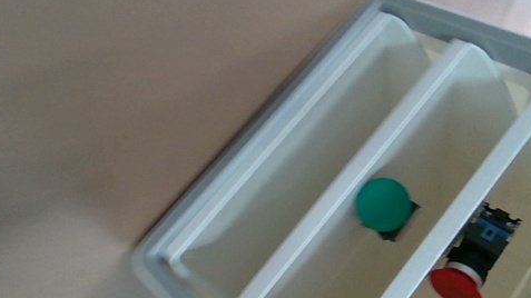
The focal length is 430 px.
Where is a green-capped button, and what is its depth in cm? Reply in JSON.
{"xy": [383, 205], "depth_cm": 28.7}
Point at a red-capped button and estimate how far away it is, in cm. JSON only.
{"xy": [463, 269], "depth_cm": 28.4}
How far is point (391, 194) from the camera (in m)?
0.286
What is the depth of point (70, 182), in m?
0.232
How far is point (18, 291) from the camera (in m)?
0.246
